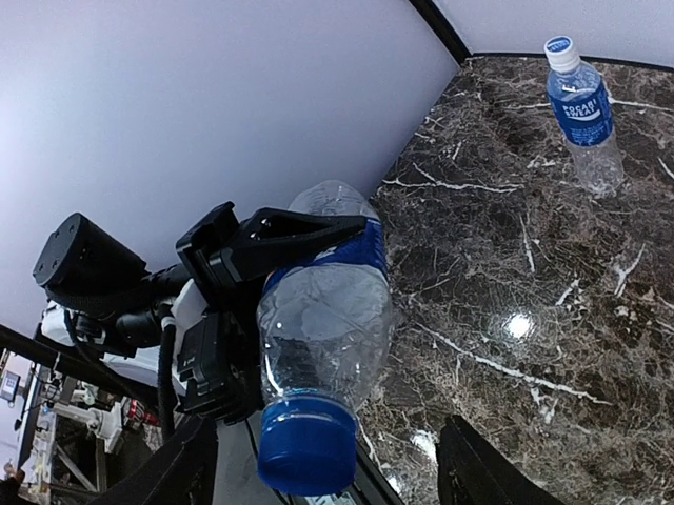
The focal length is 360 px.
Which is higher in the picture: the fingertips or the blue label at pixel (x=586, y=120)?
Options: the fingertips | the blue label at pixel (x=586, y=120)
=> the blue label at pixel (x=586, y=120)
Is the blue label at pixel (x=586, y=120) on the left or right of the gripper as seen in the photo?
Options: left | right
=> right
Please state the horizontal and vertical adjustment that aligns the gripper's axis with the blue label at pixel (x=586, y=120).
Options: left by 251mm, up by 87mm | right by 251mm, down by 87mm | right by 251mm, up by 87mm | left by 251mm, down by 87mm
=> right by 251mm, up by 87mm
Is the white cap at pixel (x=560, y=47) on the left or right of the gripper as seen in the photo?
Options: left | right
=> right
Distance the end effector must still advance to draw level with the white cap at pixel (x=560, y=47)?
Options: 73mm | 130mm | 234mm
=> 234mm
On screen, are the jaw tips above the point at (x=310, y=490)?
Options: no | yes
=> yes
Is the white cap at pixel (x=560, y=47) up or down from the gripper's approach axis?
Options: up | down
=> up
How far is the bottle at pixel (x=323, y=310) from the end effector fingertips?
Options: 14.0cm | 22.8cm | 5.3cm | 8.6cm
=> 5.3cm
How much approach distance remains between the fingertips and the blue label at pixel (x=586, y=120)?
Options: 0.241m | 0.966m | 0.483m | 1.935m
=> 0.241m
